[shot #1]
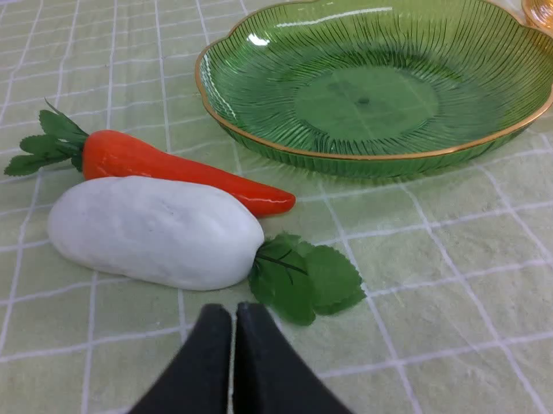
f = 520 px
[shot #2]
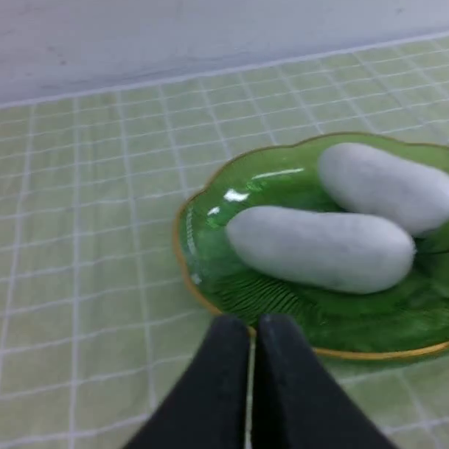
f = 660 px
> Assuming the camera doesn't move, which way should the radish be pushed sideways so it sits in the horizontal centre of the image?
Left
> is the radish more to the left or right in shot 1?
Left
